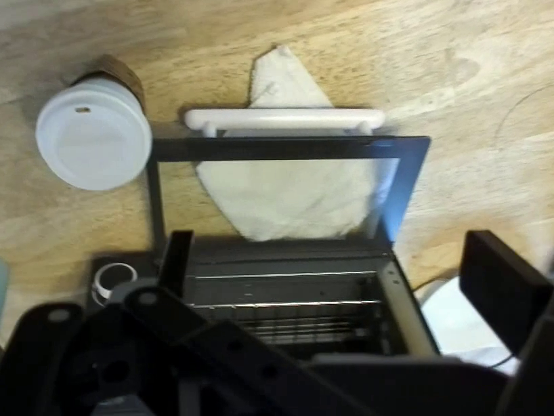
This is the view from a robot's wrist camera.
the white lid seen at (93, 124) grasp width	8.7 centimetres
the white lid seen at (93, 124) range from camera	38.2 centimetres
